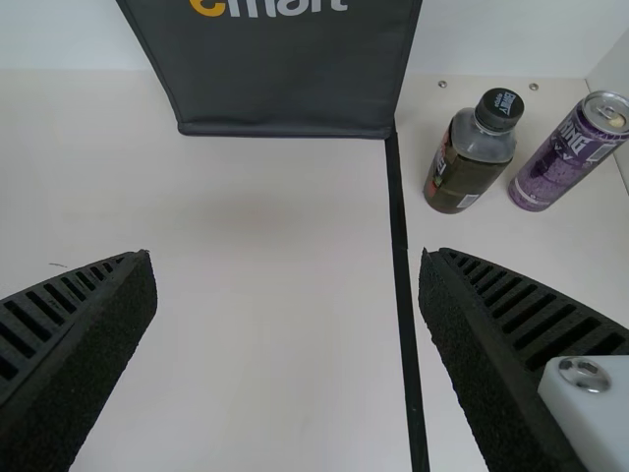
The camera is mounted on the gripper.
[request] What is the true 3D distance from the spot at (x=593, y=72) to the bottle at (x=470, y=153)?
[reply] 39.2 cm.
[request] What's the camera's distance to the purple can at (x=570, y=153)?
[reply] 39.9 cm.
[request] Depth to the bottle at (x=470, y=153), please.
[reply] 38.6 cm.
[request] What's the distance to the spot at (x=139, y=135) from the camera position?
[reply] 54.1 cm.
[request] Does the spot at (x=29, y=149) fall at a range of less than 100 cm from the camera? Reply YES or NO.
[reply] YES.
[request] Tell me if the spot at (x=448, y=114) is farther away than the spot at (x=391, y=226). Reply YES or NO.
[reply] YES.
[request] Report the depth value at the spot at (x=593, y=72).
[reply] 59.9 cm.
